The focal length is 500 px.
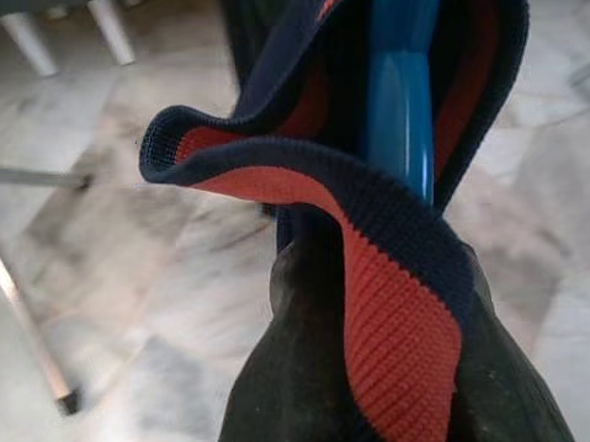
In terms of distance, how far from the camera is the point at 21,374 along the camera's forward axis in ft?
2.647

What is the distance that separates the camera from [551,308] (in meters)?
0.756

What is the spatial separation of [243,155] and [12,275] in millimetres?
779

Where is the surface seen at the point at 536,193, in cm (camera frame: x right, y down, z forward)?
(44.2, -5.0, 87.0)

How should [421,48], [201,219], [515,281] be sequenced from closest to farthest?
[421,48] < [515,281] < [201,219]

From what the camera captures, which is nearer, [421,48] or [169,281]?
[421,48]

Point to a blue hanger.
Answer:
[404, 94]

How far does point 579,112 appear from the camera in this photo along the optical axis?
3.159ft

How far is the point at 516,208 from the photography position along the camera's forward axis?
0.858 m

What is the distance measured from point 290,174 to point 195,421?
737 millimetres

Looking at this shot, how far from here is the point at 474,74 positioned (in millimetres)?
77

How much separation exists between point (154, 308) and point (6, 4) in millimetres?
655

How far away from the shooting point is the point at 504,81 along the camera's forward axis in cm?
7.7

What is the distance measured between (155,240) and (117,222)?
0.093 metres

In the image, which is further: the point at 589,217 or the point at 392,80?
the point at 589,217

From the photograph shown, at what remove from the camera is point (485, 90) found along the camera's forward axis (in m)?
0.078

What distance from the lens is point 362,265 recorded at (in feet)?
0.183

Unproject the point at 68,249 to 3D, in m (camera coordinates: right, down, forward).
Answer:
(-0.411, 0.053, 0.925)
